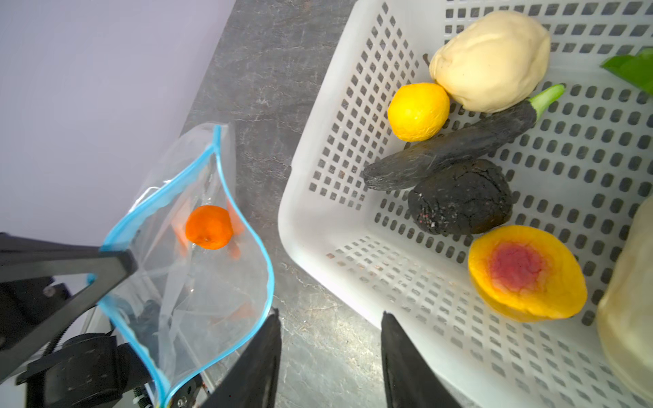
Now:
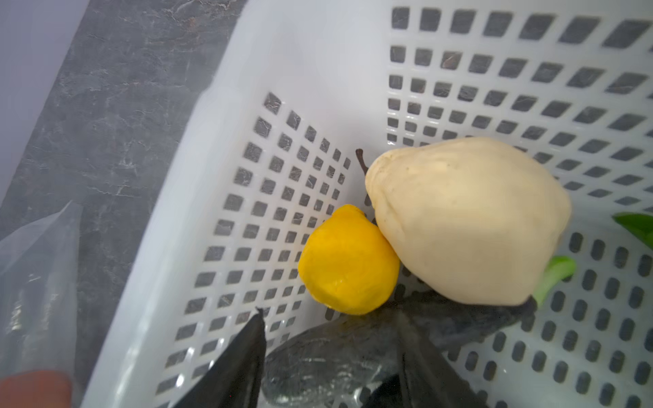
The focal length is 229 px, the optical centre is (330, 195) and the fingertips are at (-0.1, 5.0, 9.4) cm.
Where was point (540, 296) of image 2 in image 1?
[538, 108]
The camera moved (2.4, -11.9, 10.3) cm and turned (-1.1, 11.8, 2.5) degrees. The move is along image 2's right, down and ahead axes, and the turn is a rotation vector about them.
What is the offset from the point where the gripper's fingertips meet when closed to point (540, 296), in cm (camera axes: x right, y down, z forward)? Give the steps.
Same point in image 1: (538, 108)
Lens distortion: small, but non-square pixels can throw off triangulation
Depth by eye ≈ 10.7 cm
Right of the camera ≈ 9.8 cm
Down from the camera ≈ 4.4 cm
Offset = (right, down, depth) − fingertips = (9.8, 4.4, 10.7) − (-0.1, 5.0, 9.4) = (9.9, -0.6, 1.3) cm
Is that point where the fingertips would close? no
